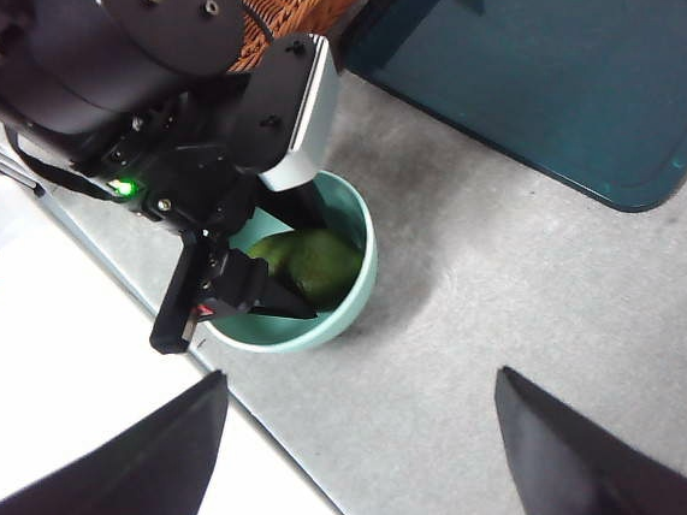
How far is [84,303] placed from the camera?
439 millimetres

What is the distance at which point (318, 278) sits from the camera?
0.313 m

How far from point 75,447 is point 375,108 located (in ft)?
1.082

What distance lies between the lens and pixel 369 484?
0.321 metres

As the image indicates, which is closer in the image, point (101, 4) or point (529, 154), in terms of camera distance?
point (101, 4)

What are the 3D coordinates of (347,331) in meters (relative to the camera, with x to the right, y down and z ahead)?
(0.002, 0.049, 0.357)

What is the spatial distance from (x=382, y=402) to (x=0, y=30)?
263mm

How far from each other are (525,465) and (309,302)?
0.224 m

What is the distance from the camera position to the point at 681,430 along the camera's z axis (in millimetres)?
277

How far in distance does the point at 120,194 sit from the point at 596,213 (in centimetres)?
26.6

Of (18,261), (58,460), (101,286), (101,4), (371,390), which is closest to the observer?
(101,4)

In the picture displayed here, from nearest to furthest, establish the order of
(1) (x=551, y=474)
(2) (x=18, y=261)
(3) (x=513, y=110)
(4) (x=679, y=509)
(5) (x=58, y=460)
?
(4) (x=679, y=509)
(1) (x=551, y=474)
(3) (x=513, y=110)
(5) (x=58, y=460)
(2) (x=18, y=261)

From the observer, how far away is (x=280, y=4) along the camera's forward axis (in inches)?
17.84

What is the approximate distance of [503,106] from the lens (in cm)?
36.8

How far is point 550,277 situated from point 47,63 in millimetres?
275

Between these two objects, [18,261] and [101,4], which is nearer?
[101,4]

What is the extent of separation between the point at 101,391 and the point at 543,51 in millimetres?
399

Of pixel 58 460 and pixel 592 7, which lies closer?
pixel 592 7

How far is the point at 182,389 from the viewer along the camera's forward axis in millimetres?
385

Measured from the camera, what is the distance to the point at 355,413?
33.7cm

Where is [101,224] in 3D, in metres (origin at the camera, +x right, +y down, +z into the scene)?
(-0.201, -0.028, 0.460)

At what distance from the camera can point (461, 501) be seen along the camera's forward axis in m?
0.302

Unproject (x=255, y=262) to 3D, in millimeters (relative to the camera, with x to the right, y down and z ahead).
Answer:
(-45, 3, 281)
